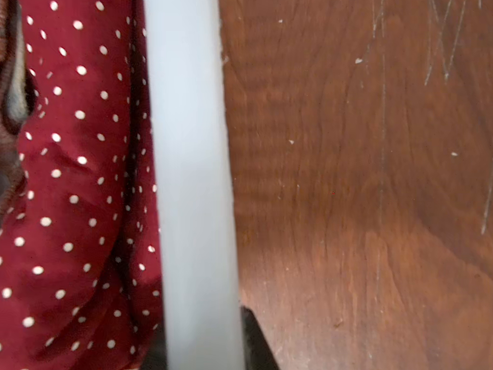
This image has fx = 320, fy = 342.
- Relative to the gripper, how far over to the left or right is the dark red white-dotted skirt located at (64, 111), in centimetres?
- It's 6.8 cm to the left.
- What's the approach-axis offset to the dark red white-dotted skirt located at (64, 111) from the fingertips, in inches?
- 2.8 in.
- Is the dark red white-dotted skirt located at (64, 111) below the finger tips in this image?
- No.
